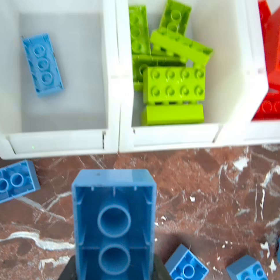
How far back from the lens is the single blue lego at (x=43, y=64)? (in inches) 9.1 in.
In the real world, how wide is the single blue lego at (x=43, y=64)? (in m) 0.032 m.
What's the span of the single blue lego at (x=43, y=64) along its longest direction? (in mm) 69 mm.
